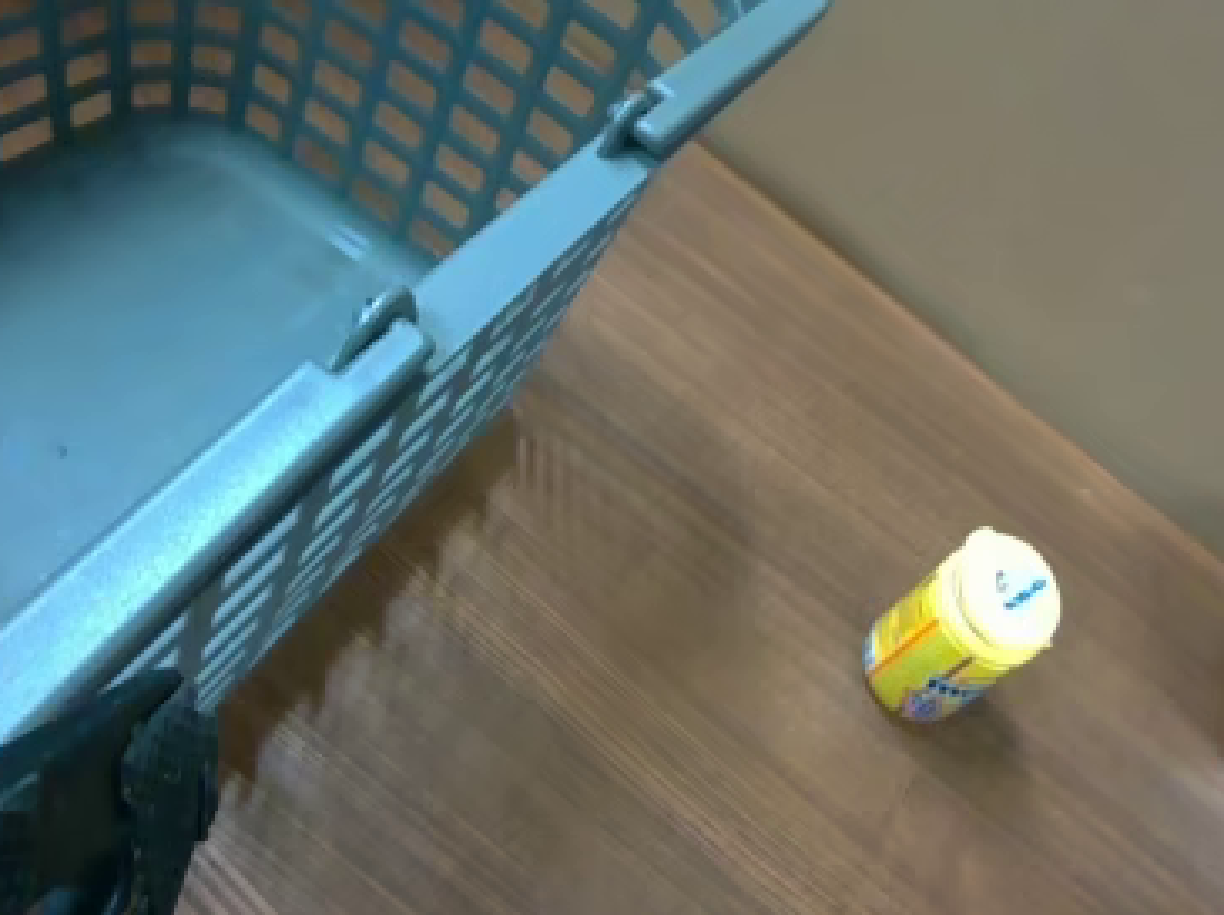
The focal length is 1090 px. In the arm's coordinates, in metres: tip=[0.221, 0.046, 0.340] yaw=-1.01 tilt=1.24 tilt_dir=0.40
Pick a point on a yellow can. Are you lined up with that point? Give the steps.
Yellow can: at (974, 621)
Spot straight below the gripper: below the image
Error right in the image ~ 0.225 m
Error up in the image ~ 0.192 m
Image right, in the arm's axes = (cos(yaw), sin(yaw)) = (cos(-1.01), sin(-1.01)) = (0.532, -0.847)
Image up, in the arm's axes = (-sin(yaw), cos(yaw)) = (0.847, 0.532)
Move = error right * image right + error up * image up = 0.225 * (0.532, -0.847) + 0.192 * (0.847, 0.532) = (0.282, -0.088) m
New position = tip + move = (0.221, 0.046) + (0.282, -0.088) = (0.503, -0.042) m
Length of the move = sqrt(0.282**2 + (-0.088)**2) = 0.295 m
Lined up (within 0.02 m)? 0.295 >= 0.02, so no
